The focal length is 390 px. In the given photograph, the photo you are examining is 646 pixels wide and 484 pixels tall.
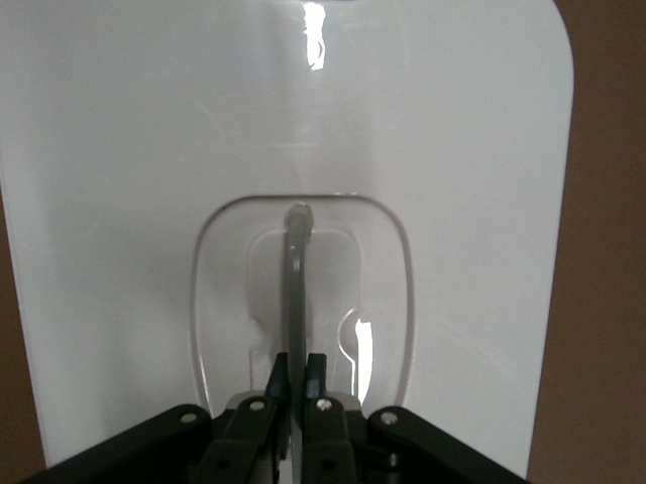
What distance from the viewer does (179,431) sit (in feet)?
0.343

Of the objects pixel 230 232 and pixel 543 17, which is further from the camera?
pixel 543 17

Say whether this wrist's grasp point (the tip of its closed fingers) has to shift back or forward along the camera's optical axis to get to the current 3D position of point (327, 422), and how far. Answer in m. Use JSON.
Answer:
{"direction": "back", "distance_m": 0.056}

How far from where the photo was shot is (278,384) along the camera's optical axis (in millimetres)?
135

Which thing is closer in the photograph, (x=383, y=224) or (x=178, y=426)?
(x=178, y=426)

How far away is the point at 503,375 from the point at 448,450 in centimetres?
15.8

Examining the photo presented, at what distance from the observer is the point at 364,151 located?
0.208 metres

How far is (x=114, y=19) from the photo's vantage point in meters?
0.190

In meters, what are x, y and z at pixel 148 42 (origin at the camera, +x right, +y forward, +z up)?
(-0.088, 0.193, 0.101)

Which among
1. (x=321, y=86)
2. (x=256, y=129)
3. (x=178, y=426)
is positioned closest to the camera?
(x=178, y=426)

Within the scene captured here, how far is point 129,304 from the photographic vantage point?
0.204 meters

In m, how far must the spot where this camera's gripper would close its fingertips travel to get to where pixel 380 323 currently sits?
0.046

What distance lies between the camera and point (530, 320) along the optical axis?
229 millimetres

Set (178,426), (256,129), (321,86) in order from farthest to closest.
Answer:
(321,86), (256,129), (178,426)

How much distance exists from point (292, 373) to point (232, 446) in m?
0.055

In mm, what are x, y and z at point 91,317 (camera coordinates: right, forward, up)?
(-125, 207, -38)

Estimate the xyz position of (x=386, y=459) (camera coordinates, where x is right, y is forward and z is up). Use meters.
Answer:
(0.016, 0.106, -0.058)

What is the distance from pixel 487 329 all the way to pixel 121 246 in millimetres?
207

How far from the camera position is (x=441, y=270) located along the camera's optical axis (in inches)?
8.60

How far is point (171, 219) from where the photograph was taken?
6.51 inches

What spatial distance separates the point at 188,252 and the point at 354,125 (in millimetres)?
105

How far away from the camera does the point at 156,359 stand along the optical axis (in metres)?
0.171

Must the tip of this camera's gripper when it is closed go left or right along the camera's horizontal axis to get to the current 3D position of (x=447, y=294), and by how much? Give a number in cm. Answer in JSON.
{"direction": "right", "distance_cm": 7.9}

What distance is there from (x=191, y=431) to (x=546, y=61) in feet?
0.773

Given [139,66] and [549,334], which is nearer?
[139,66]

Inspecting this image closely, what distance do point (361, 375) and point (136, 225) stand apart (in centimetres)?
13.7

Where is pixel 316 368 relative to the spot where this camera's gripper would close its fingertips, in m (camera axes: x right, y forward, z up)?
(0.007, -0.018, 0.017)
